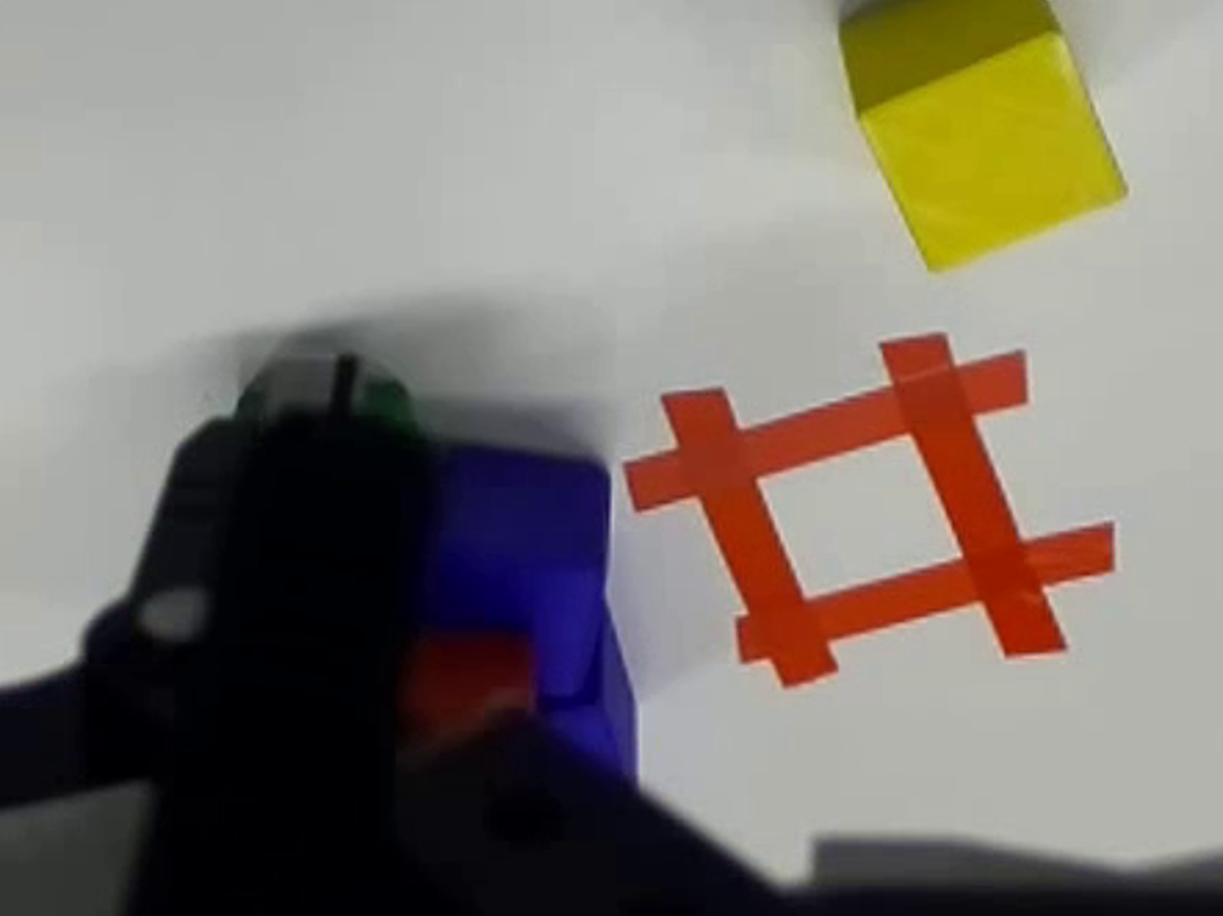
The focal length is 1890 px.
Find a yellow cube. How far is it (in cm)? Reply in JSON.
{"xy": [964, 84], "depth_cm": 43.4}
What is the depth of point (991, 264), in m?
0.513
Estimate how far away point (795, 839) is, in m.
0.621
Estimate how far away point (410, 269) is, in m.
0.526
